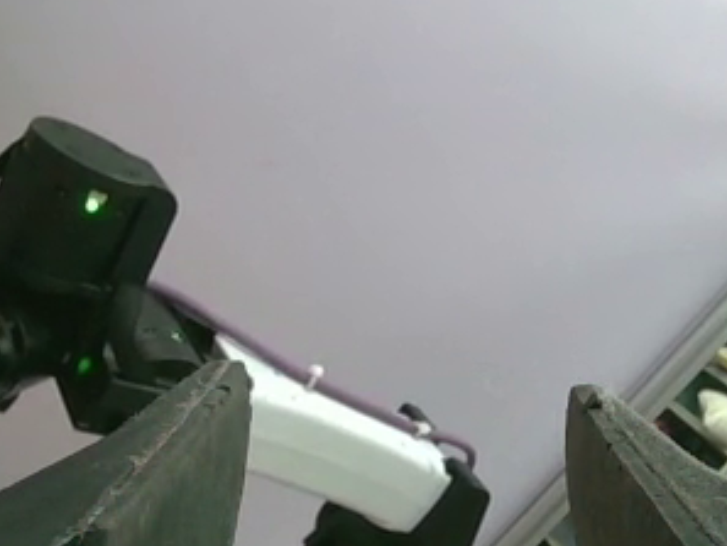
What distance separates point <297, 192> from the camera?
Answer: about 887 mm
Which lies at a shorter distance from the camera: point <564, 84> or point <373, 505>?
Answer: point <373, 505>
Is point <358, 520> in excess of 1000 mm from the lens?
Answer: no
